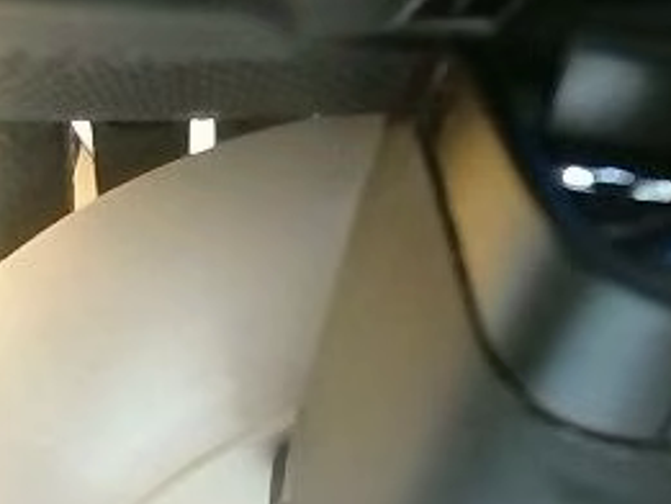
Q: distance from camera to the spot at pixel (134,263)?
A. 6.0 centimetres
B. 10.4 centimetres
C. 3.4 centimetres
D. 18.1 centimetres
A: B
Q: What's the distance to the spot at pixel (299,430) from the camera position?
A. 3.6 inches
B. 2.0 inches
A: A
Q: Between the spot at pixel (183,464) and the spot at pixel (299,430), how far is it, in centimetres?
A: 1.9 centimetres
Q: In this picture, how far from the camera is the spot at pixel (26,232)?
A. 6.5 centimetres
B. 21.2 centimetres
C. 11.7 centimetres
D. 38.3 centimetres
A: C
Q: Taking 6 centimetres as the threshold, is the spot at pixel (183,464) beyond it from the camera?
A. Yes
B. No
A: A
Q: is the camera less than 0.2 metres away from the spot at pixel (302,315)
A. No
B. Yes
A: B
